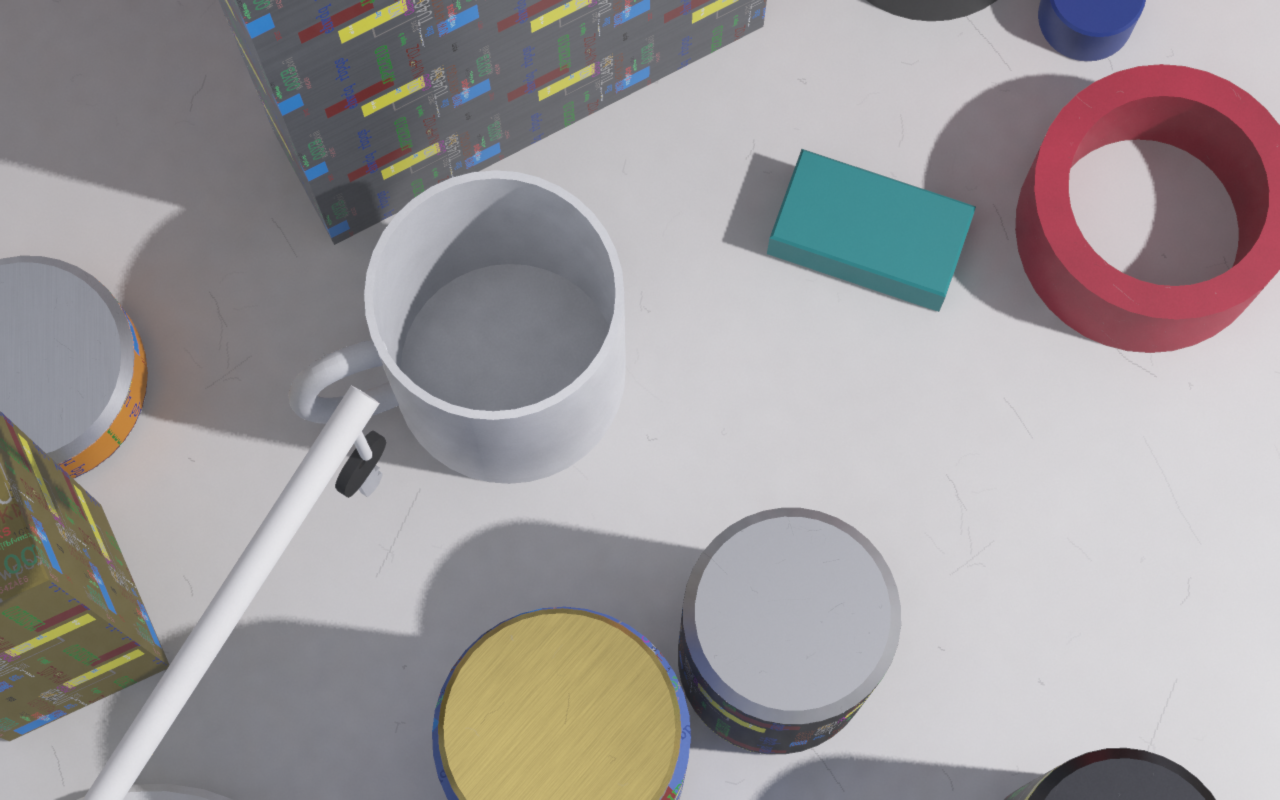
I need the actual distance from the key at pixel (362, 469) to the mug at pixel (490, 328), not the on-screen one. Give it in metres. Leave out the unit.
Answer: 0.245
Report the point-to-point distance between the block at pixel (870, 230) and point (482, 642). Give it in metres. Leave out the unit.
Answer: 0.253
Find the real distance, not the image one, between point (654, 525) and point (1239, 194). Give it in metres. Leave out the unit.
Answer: 0.266
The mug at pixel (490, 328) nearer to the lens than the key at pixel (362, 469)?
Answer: nope
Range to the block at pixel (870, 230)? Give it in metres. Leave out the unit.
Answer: 0.932
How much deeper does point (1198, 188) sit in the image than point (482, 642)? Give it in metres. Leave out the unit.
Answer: 0.180
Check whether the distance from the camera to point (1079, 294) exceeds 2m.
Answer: nope
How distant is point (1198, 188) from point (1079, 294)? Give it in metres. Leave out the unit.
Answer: 0.088
